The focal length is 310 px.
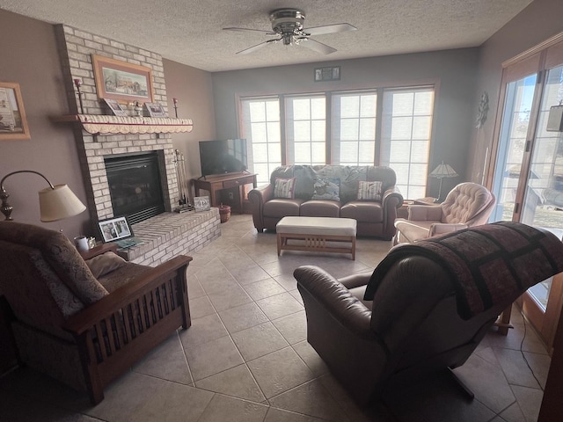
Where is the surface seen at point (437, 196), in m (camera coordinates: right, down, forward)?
(2.44, -0.23, 4.91)

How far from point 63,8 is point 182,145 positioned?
2.44m

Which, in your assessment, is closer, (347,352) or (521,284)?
(521,284)

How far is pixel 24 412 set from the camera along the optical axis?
5.59 feet

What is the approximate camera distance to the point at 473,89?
174 inches

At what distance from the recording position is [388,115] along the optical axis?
16.2ft

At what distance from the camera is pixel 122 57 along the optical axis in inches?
142

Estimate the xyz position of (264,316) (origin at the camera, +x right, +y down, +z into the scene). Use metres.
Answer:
(-0.14, 0.86, 2.56)

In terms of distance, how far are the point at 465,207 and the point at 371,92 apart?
8.36 feet

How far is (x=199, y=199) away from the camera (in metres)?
4.53

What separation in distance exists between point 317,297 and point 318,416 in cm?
60

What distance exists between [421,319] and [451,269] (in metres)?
0.24

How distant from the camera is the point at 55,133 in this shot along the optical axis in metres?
3.01

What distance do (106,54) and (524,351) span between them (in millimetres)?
4559

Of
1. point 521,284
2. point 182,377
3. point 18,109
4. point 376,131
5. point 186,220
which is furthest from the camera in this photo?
point 376,131

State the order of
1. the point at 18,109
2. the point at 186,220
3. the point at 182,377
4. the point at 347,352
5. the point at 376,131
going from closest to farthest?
the point at 347,352, the point at 182,377, the point at 18,109, the point at 186,220, the point at 376,131

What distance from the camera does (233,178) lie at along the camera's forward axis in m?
5.16

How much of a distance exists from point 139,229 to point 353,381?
2.98m

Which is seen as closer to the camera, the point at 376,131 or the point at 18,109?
the point at 18,109

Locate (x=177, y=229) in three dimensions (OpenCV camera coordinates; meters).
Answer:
(-1.23, 0.22, 3.71)

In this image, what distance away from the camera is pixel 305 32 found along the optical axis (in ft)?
8.96

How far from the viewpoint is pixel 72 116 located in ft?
9.57

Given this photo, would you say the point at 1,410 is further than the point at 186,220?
No
